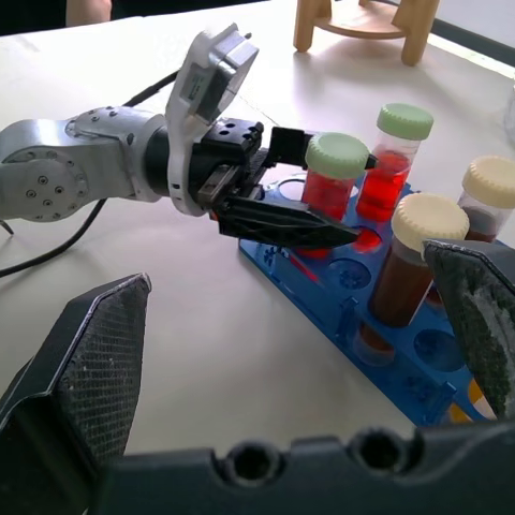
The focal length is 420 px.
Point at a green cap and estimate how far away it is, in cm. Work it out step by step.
Location: (400, 120)
Edges: (378, 114), (430, 127)
Span in the image = sqrt((430 - 378)**2 + (127 - 114)**2) = 54 px
Physical span ~ 3.1 cm
Distance from the camera = focal length * physical span / span in the image = 420 * 3.1 / 54 = 24.1 cm
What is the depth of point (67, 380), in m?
0.063
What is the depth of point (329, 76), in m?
0.601
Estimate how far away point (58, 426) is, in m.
0.061
